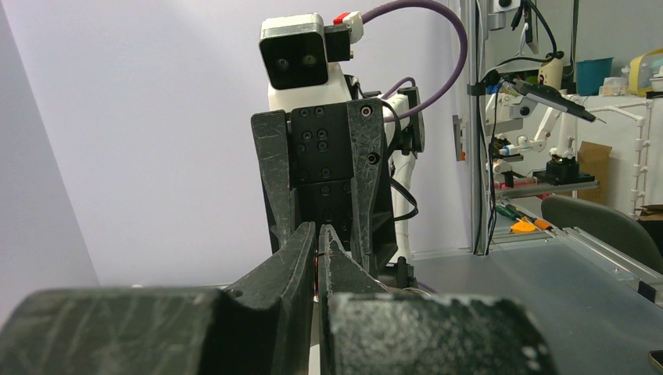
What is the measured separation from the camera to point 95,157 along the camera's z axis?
85.9 centimetres

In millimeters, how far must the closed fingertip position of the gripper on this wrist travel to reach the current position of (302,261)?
50

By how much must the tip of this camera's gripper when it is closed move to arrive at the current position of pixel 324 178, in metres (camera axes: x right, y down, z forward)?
(0.002, -0.025, 0.072)

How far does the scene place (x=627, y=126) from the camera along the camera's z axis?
2228 millimetres

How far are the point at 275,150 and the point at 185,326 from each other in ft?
0.60

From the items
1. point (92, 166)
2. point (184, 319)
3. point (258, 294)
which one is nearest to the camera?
point (184, 319)

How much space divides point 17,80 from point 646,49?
11.474 feet

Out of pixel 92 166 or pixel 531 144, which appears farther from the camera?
pixel 531 144

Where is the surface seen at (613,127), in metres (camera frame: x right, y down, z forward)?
(1.988, -0.448, 2.341)

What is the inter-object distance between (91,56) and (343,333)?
3.301 ft

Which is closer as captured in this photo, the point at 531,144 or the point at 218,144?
the point at 218,144

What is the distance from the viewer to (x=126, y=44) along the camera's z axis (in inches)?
30.83

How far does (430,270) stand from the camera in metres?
0.80

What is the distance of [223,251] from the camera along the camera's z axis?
0.91 m

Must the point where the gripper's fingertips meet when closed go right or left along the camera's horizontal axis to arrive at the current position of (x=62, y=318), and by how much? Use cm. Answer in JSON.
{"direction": "left", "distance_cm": 2.1}

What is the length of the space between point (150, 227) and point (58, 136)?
0.32 m

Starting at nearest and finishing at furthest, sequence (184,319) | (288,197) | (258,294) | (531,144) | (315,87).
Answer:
(184,319) < (258,294) < (288,197) < (315,87) < (531,144)

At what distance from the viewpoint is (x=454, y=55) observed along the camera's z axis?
78.4cm

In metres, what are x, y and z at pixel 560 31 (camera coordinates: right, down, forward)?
(2.179, -1.512, 3.158)

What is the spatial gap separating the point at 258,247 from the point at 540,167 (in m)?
1.26

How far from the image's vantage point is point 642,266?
27.44 inches

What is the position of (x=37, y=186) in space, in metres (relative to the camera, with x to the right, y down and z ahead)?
(-0.696, -0.013, 0.796)

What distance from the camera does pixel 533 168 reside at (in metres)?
1.47

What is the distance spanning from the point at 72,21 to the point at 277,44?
2.795 ft

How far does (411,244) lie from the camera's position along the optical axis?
0.89 meters

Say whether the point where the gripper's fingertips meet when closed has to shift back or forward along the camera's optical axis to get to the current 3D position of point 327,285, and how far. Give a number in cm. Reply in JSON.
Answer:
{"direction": "back", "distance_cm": 6.8}

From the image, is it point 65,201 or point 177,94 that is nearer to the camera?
point 177,94
